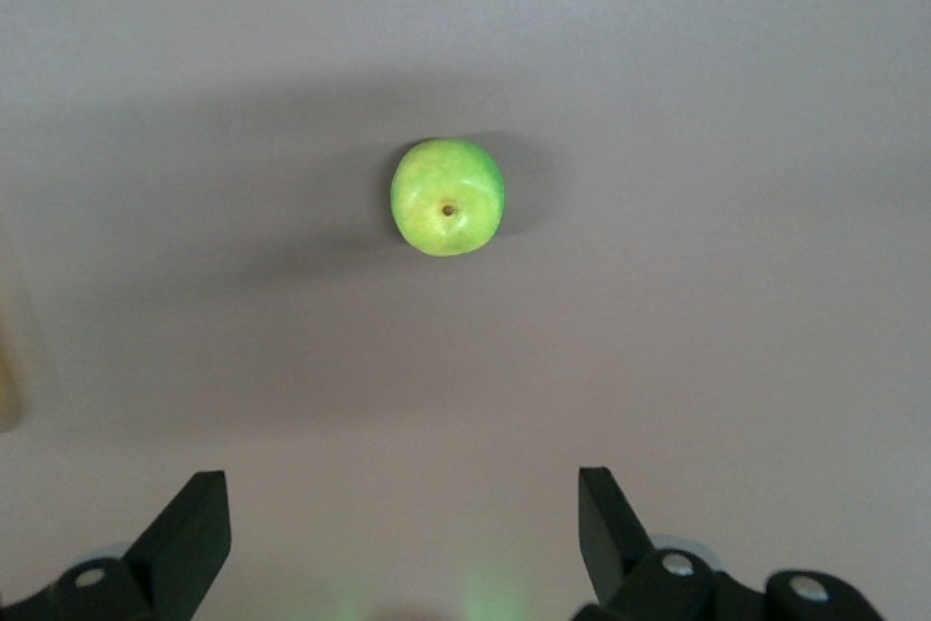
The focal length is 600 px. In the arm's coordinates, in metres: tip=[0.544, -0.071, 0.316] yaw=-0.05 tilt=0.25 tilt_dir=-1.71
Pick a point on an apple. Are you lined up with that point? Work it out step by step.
Apple: at (447, 185)
Going straight down, the gripper lands at: (430, 220)
Gap right in the image: about 0.011 m
Gap up in the image: about 0.024 m
Image right, in the arm's axes = (cos(yaw), sin(yaw)) = (cos(-0.05), sin(-0.05)) = (0.999, -0.050)
Image up, in the arm's axes = (-sin(yaw), cos(yaw)) = (0.050, 0.999)
Move = gap right * image right + gap up * image up = 0.011 * (0.999, -0.050) + 0.024 * (0.050, 0.999) = (0.012, 0.023) m
New position = tip + move = (0.544, -0.071) + (0.012, 0.023) = (0.556, -0.048) m
Length of the move = sqrt(0.012^2 + 0.023^2) = 0.026 m
Lined up (within 0.02 m)? 0.026 >= 0.02, so no
